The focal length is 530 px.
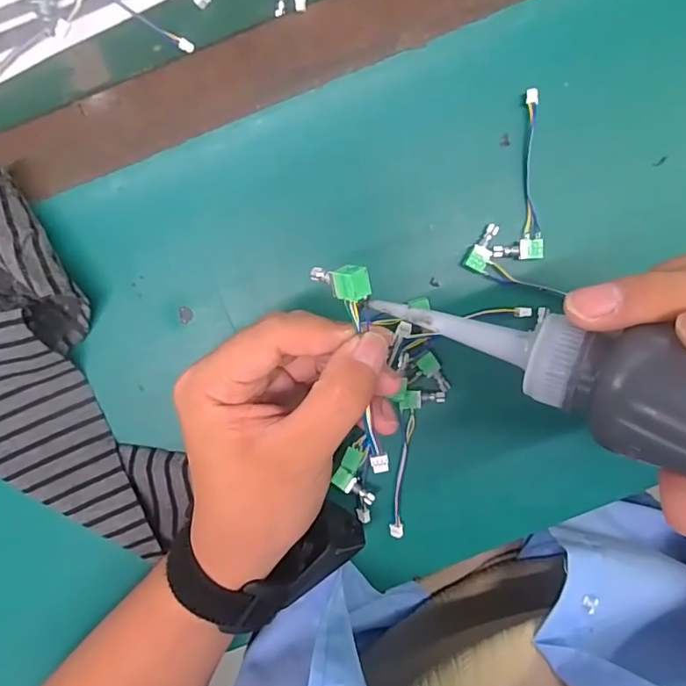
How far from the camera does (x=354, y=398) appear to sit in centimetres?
20.7

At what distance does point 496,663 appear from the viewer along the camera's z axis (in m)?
0.307

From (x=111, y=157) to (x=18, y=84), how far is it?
7.8 cm

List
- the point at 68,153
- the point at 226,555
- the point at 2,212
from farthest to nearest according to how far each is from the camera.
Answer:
the point at 68,153, the point at 2,212, the point at 226,555

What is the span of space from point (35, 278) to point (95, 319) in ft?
0.139

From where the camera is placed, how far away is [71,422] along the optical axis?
32.7 cm

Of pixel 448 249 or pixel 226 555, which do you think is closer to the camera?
pixel 226 555

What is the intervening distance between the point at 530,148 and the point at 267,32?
6.51 inches

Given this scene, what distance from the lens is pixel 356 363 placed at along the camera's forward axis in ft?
0.686

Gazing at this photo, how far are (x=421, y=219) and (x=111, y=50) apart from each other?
211mm

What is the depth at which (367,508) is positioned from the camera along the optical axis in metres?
0.330

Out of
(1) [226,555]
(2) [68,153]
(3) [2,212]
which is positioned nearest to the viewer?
(1) [226,555]

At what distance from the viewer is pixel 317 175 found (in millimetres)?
311

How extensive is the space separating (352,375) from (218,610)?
0.135m

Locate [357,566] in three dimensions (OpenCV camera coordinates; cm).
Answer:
(1.0, 14.3, 33.5)

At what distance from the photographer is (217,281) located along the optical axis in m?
0.315

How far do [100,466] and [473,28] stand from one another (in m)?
0.339

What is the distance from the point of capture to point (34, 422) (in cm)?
32.0

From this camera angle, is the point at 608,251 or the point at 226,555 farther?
the point at 608,251

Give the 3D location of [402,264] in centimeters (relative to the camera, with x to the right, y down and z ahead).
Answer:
(3.7, -4.7, 31.8)

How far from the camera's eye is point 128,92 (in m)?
0.305

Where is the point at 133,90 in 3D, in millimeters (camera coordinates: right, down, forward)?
(-118, -144, 304)
